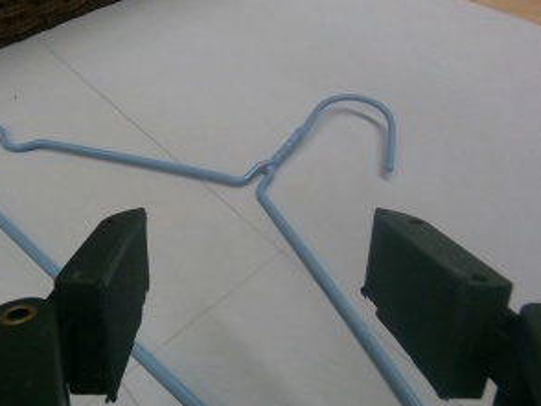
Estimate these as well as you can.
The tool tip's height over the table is 7.3 cm.
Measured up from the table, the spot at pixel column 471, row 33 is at 0.0 cm.
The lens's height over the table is 16.7 cm.
